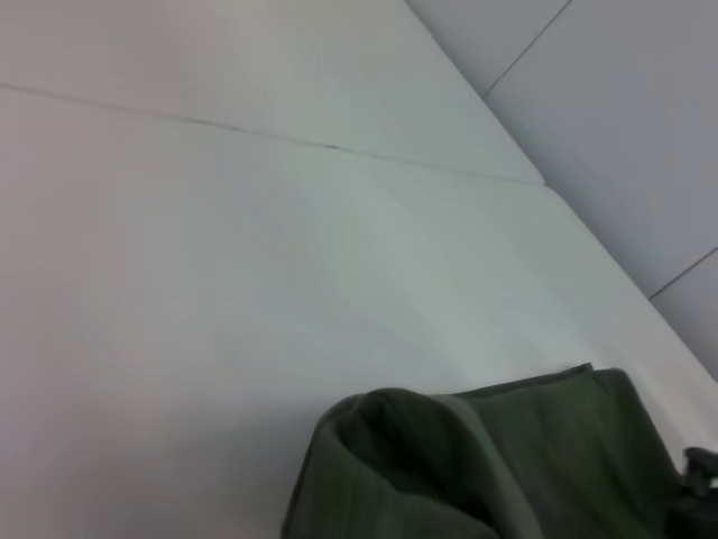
the depth at point x=82, y=417 (millimeters)? Depth: 281 mm.
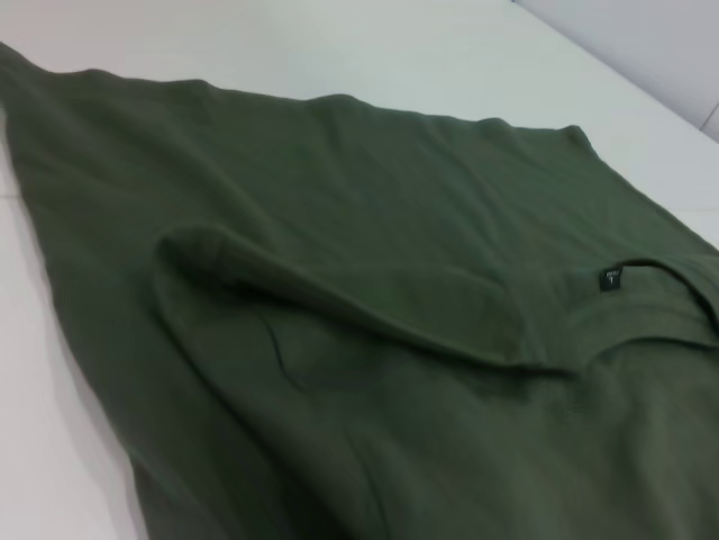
the depth at the tag at pixel x=607, y=278 (millimeters)? Depth: 392 mm.
